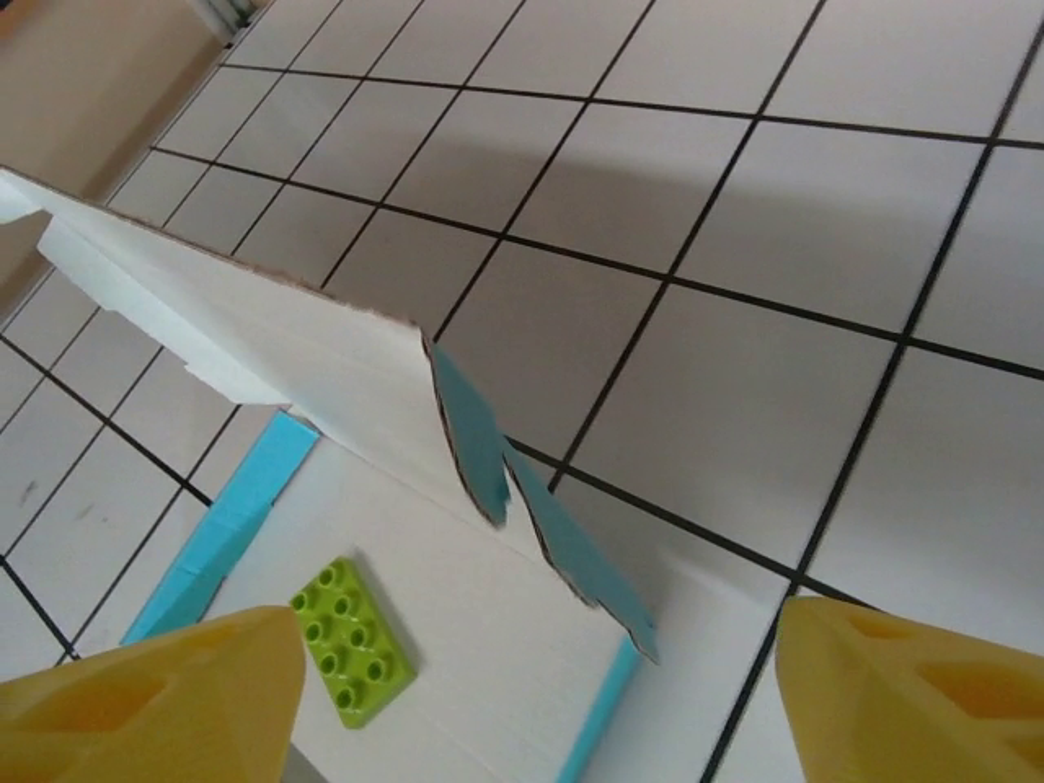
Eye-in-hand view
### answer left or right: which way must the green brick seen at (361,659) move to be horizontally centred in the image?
right

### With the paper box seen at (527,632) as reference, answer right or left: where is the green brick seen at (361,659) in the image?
left

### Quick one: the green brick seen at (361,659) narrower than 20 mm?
nope

